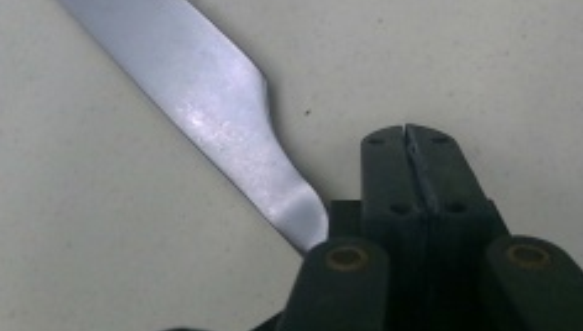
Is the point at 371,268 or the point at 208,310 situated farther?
the point at 208,310

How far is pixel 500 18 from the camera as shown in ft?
0.357

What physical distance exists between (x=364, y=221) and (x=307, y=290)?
15mm

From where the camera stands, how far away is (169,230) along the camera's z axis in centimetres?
12.4

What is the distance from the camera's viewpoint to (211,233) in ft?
0.401

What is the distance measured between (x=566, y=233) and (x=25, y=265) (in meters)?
0.120

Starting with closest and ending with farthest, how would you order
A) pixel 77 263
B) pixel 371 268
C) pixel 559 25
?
pixel 371 268, pixel 559 25, pixel 77 263

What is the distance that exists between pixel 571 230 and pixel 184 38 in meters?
0.094

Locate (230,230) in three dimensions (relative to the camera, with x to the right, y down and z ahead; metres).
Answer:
(-0.013, 0.014, 0.121)

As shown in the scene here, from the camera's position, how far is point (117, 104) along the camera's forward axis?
0.126 metres

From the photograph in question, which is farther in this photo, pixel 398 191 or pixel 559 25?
pixel 559 25

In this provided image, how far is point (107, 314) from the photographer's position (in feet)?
0.416

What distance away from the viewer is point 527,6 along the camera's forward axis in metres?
0.108

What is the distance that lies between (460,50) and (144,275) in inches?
3.35

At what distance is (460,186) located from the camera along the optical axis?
0.077 metres

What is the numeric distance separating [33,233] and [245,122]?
5.5 centimetres

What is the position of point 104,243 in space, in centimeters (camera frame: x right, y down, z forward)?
(-4.1, 1.7, 12.7)

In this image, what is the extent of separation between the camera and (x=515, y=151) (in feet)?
0.357

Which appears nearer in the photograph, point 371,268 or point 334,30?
point 371,268

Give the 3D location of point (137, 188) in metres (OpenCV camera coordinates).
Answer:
(-0.034, 0.005, 0.126)

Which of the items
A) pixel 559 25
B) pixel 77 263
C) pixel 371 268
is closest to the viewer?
pixel 371 268

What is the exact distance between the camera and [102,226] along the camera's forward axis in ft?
0.417
